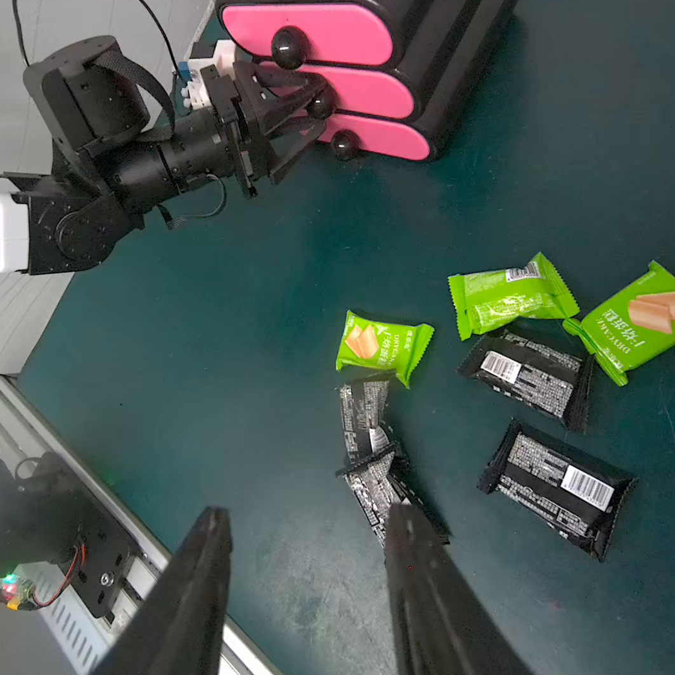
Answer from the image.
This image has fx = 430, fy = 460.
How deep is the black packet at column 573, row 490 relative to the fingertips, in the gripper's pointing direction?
Around 138 mm forward.
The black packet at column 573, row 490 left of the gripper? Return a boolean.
False
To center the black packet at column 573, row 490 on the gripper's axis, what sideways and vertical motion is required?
Move the gripper 183 mm right and 148 mm down.
